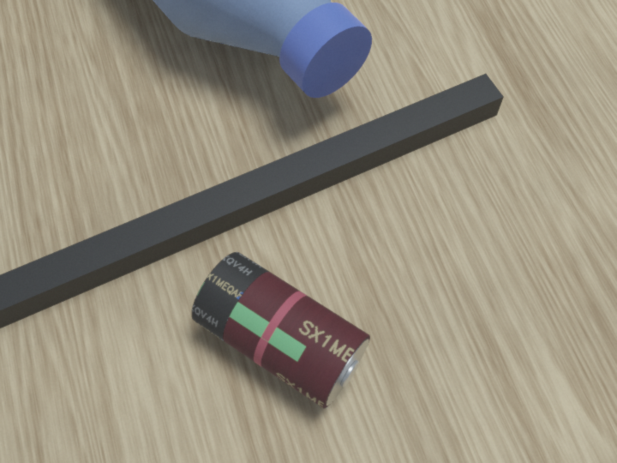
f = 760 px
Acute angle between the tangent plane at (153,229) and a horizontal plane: 0°
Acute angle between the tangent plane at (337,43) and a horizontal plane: 90°
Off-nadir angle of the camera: 27°
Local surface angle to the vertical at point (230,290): 81°
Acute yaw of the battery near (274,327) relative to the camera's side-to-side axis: 34°
